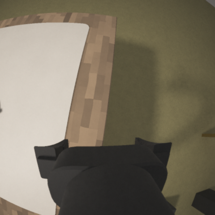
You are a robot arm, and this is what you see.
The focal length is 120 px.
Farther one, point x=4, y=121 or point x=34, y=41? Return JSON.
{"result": "point x=34, y=41"}
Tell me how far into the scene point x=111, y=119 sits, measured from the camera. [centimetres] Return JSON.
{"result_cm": 103.3}
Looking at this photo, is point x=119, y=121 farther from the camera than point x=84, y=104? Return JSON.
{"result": true}
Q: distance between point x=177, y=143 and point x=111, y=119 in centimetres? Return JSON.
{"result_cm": 73.2}
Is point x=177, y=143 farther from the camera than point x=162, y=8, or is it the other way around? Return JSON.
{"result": "point x=162, y=8"}
